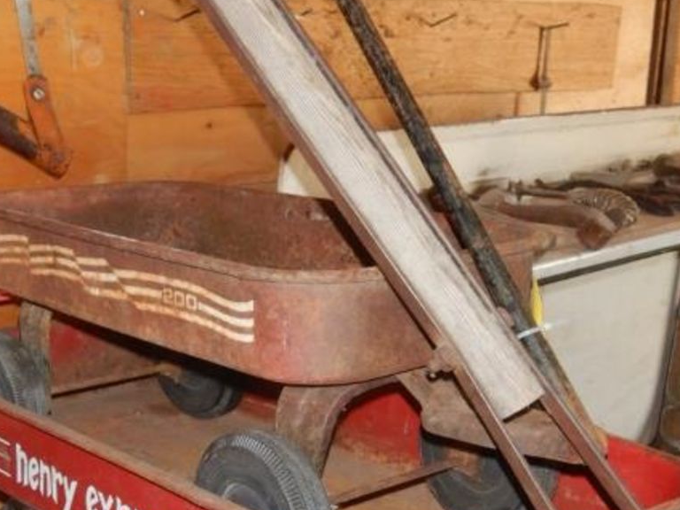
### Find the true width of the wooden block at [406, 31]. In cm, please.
11.9 centimeters

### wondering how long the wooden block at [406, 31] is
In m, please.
0.609 meters

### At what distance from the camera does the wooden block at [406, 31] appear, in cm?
175.7 centimeters

